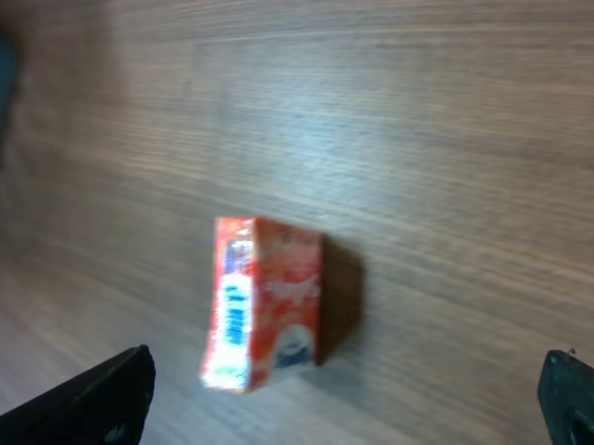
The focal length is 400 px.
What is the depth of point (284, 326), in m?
0.178
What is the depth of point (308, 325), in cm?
19.5
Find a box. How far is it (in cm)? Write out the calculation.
Position in the image: (266, 260)
Edges: (256, 388), (272, 220)
Size in the image = sqrt((272 - 256)^2 + (388 - 220)^2) = 169 px
Actual size: about 7.0 cm
Distance from the camera = focal length * actual size / size in the image = 400 * 7.0 / 169 = 16.6 cm
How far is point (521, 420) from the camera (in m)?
0.160
